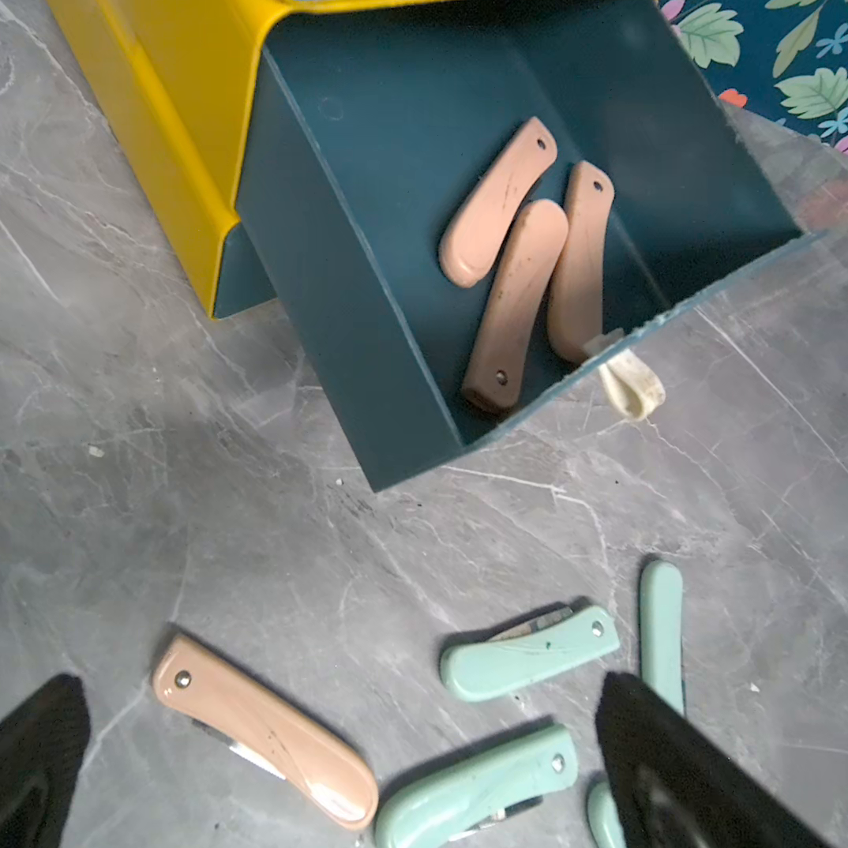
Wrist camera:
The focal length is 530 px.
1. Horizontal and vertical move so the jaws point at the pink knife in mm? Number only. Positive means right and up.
(-32, -109)
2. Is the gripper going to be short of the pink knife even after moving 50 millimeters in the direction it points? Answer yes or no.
Yes.
